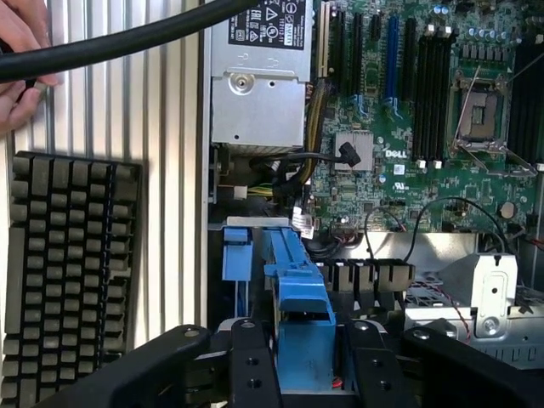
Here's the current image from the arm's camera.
Operator: If I'm looking through this camera, how far away is point x=157, y=188 in cm?
Robot: 38.5 cm.
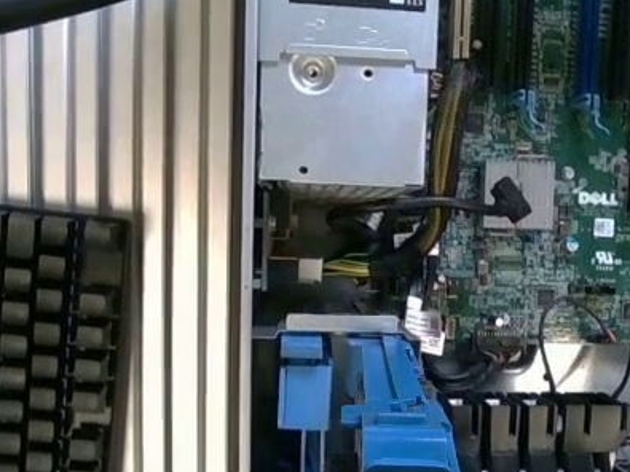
Operator: If I'm looking through this camera, how far away is point x=385, y=24 in cm?
Robot: 23.9 cm.
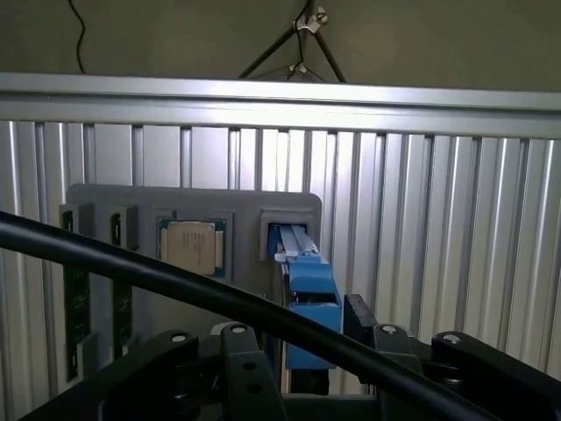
Operator: If I'm looking through this camera, how far away is point x=237, y=236 in cm?
Robot: 27.8 cm.
